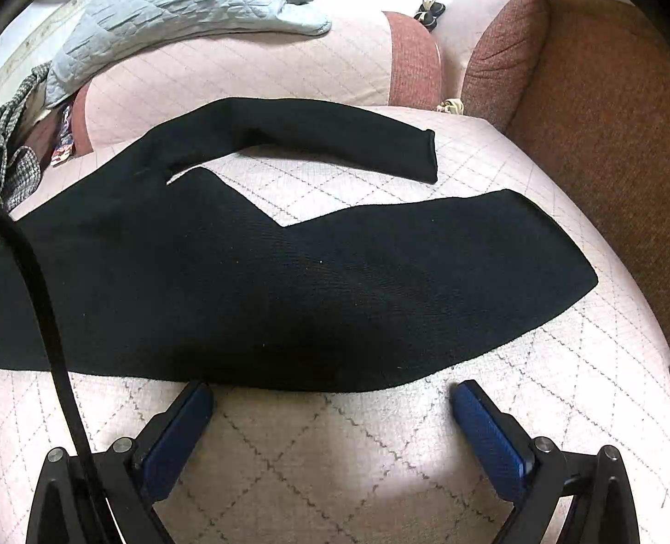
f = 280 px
Nearer to camera: the spot at pixel (170, 517), or the spot at pixel (481, 100)?
Answer: spot at pixel (170, 517)
What's the depth of the spot at pixel (523, 421) in this frame in inches? Leave out the unit.
Answer: 3.4
For this photo, is the spot at pixel (235, 118) or the spot at pixel (349, 74) closer to the camera?
Answer: spot at pixel (235, 118)
Which of these two is further from the camera: the spot at pixel (519, 263), the spot at pixel (407, 407)?
Answer: spot at pixel (519, 263)
In the actual world, the spot at pixel (349, 74) is how far from the spot at pixel (481, 100) in inches? Leave out the unit.
Answer: 9.7
Estimate how far the spot at pixel (235, 118) lies from the spot at pixel (519, 263) in the physical scene. (in inches) Leave out the unit.
Answer: 9.7
